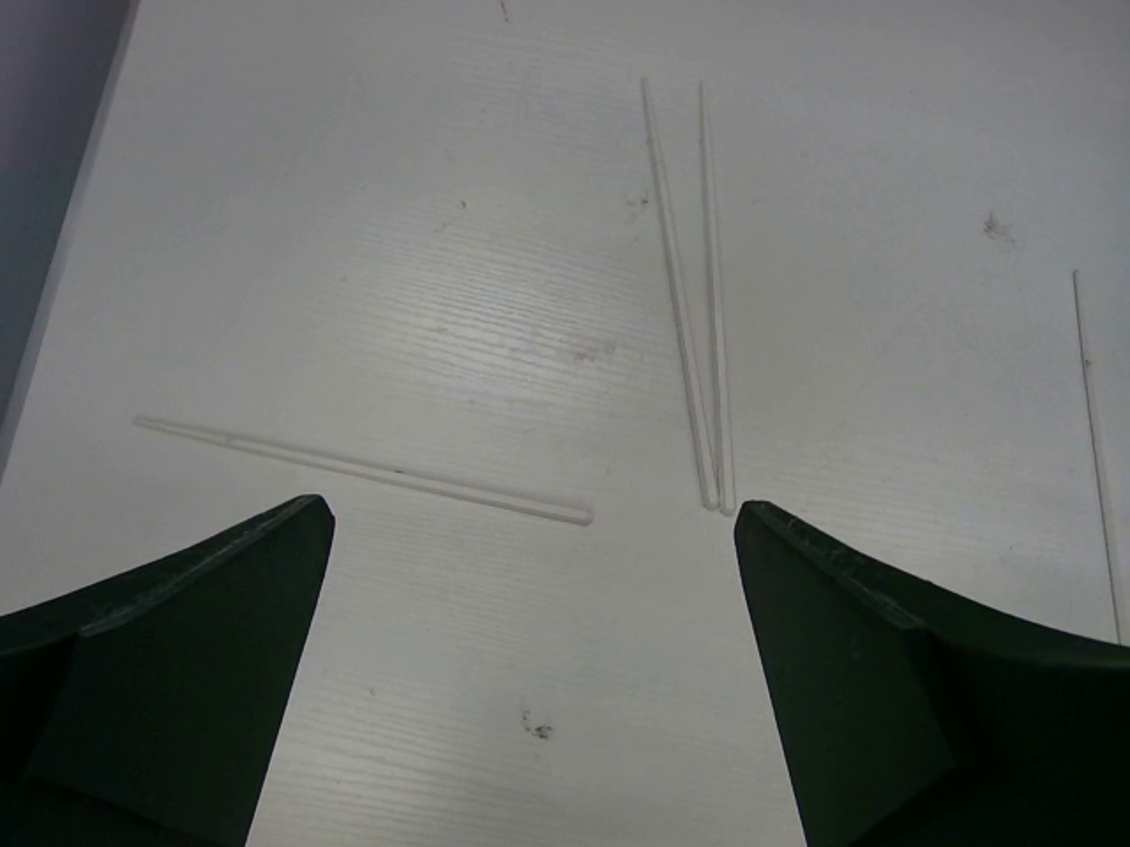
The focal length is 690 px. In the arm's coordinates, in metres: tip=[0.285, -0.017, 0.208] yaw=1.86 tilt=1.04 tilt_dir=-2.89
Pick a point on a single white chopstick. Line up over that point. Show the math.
Single white chopstick: pixel (362, 468)
Spot straight below the gripper: (522, 530)
Gap right in the image ≈ -0.079 m
Gap up in the image ≈ 0.030 m
Image right, in the arm's axes = (cos(yaw), sin(yaw)) = (cos(1.86), sin(1.86)) = (-0.285, 0.958)
Image up, in the arm's axes = (-sin(yaw), cos(yaw)) = (-0.958, -0.285)
Move = gap right · image right + gap up · image up = -0.079 · (-0.285, 0.958) + 0.030 · (-0.958, -0.285) = (-0.006, -0.084) m
New position = tip + move = (0.285, -0.017) + (-0.006, -0.084) = (0.279, -0.101) m
Length of the move = √((-0.006)² + (-0.084)²) = 0.084 m
Lined up to begin with (within 0.02 m)? 0.084 ≥ 0.02, so no
